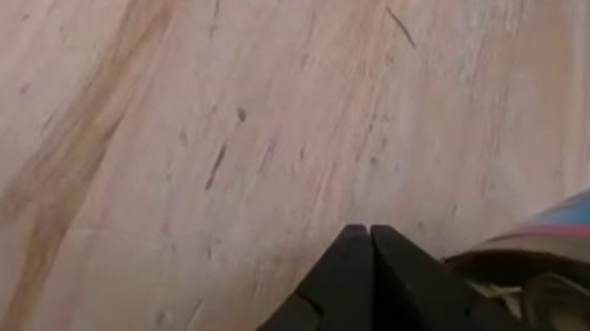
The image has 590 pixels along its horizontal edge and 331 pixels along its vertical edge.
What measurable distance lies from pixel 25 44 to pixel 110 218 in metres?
0.04

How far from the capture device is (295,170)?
0.12 metres

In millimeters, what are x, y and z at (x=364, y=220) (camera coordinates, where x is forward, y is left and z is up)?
(123, -16, -13)

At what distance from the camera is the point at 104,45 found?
11.5 cm

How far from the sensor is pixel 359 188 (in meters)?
0.12

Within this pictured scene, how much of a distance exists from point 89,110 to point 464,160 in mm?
89

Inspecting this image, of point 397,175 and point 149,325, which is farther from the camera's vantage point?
point 397,175

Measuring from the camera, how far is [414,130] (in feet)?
0.44

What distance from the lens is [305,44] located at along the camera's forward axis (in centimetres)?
13.0

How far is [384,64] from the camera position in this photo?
13.5cm

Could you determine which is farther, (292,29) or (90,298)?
(292,29)

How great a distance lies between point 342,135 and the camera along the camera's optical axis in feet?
0.42

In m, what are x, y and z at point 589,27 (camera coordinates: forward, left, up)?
(0.164, -0.093, 0.044)

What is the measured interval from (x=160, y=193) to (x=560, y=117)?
112 millimetres

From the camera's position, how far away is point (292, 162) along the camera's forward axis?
4.79 inches

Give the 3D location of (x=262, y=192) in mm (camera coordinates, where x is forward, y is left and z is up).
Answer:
(118, 7, -6)

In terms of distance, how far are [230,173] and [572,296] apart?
6.9cm

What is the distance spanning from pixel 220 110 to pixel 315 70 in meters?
0.03

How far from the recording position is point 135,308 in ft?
0.34

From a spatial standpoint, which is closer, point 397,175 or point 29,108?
point 29,108

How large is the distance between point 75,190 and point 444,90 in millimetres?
92
